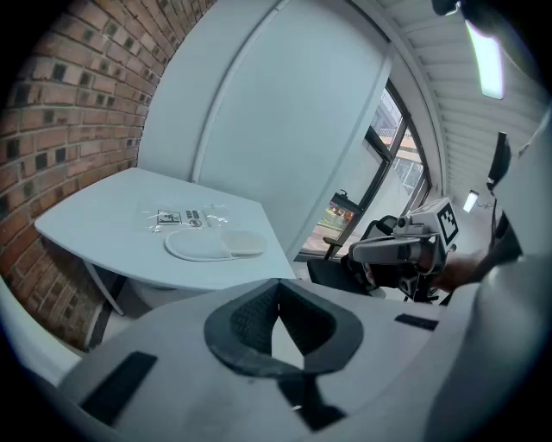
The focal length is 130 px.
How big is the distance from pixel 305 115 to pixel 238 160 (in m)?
0.522

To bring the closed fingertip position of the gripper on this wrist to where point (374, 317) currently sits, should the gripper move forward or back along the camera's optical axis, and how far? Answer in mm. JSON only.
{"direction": "back", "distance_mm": 69}

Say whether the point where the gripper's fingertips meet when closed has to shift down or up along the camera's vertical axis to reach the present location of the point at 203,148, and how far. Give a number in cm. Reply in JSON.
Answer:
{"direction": "up", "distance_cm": 44.1}

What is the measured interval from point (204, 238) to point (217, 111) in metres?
0.687

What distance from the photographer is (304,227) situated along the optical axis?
3.720 ft

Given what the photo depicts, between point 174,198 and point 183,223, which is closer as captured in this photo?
point 183,223

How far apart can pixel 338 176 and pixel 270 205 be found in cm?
58.3

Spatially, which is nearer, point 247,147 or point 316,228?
point 247,147

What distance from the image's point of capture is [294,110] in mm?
675

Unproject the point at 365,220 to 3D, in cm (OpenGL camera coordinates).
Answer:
(144.4, -5.1, -192.8)

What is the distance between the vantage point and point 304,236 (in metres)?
1.167

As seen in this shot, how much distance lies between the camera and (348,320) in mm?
44

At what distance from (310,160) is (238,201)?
0.578 meters

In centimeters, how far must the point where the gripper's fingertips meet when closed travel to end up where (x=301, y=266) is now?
182.0

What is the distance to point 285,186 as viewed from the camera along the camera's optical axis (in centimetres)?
91.2

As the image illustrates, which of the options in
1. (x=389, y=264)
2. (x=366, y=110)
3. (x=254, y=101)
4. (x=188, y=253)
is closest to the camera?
(x=389, y=264)

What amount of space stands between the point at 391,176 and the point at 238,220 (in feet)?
7.876

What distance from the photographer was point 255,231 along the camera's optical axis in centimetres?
51.8

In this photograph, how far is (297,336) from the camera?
74 millimetres

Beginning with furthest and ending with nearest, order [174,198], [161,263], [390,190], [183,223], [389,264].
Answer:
[390,190] → [174,198] → [183,223] → [161,263] → [389,264]

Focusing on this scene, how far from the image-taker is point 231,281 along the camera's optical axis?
10.71 inches

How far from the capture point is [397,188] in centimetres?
187.7

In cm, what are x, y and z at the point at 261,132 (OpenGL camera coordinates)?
(-9.8, 50.9, -69.6)

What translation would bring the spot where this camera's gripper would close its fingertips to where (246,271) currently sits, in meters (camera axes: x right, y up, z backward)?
(-0.091, -0.087, -0.210)

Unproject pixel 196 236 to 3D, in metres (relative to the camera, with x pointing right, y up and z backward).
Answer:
(-0.232, -0.055, -0.332)

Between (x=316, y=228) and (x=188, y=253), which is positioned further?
(x=316, y=228)

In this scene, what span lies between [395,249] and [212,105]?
2.981ft
